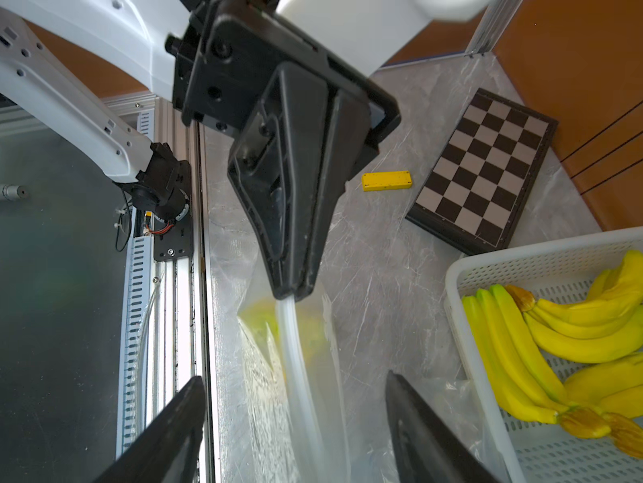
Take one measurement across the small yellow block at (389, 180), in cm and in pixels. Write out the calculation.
Physical span: about 9.5 cm
Edges: (362, 182), (411, 179)
Apparent span = sqrt((411 - 362)^2 + (182 - 179)^2) = 49 px
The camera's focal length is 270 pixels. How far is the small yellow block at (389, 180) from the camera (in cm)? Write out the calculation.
Depth = focal length * physical span / apparent span = 270 * 9.5 / 49 = 52.3 cm
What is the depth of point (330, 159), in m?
0.11
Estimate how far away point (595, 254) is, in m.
0.41
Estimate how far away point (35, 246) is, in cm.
52.0
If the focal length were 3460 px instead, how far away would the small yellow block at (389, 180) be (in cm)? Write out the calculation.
Depth = focal length * physical span / apparent span = 3460 * 9.5 / 49 = 670.8 cm
